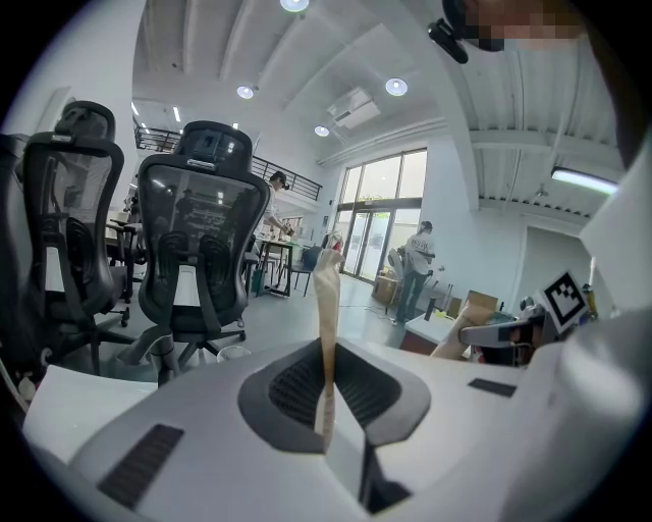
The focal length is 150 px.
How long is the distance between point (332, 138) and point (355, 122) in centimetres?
131.7

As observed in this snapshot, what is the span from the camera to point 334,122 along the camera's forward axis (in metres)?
4.175

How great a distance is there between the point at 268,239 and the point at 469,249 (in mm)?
3775

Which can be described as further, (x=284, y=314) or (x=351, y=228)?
(x=351, y=228)

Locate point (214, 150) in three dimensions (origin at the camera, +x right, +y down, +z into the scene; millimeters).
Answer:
(-354, -353, 358)

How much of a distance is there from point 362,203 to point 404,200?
1.515m

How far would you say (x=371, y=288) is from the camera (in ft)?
13.858

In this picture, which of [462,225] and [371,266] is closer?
[462,225]

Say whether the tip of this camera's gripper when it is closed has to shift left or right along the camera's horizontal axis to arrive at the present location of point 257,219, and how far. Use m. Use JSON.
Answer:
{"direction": "left", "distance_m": 0.285}

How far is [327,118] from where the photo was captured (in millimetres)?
4261

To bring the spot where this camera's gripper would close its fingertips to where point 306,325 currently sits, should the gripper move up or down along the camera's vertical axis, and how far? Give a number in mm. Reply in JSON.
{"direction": "down", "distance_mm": 624}

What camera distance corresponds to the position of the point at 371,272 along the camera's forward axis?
15.022 feet

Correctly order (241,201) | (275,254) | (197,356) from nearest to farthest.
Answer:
(241,201), (197,356), (275,254)

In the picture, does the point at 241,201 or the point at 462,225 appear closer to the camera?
the point at 241,201

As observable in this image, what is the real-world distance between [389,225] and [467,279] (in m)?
2.477

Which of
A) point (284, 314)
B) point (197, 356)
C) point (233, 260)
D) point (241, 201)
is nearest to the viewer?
point (241, 201)

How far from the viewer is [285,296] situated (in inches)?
85.92

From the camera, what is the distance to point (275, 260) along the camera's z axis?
251.4 cm

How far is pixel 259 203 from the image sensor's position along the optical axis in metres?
0.552

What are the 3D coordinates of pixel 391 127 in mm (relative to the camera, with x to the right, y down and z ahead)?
(1995, -4075, 3586)

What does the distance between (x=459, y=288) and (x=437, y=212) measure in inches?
68.64

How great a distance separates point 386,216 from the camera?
14.365 ft

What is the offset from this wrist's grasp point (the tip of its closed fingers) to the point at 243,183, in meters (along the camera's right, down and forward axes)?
(-0.309, -0.342, 0.378)

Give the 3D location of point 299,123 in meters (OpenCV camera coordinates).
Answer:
(-1.031, -5.237, 4.629)

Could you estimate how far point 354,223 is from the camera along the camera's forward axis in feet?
17.344

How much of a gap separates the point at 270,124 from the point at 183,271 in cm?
633.5

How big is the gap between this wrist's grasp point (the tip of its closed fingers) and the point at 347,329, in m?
1.735
